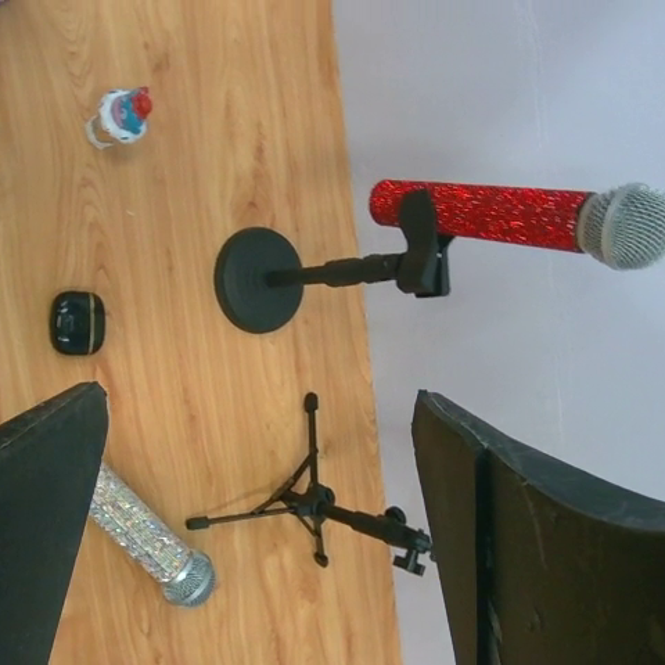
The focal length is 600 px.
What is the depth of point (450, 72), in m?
0.599
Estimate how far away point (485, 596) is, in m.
0.094
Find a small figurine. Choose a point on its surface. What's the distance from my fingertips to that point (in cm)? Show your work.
Where the fingertips would meet: at (257, 401), depth ≈ 14.9 cm
Small figurine: at (117, 125), depth ≈ 47.2 cm
Forward = object depth - fingertip depth = 47.2 - 14.9 = 32.3 cm
Right of the fingertips ≈ -12.4 cm
Down from the fingertips ≈ -18.0 cm
Total distance = √(forward² + right² + down²) = √(32.3² + (-12.4)² + (-18.0)²) = 39.0 cm
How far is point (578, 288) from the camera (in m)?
0.542
